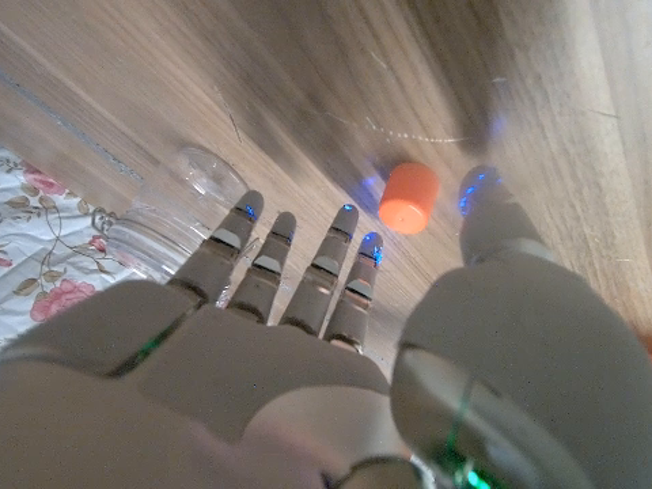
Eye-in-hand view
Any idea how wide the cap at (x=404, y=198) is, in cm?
2.5 centimeters
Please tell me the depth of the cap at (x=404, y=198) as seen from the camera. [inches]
5.8 inches
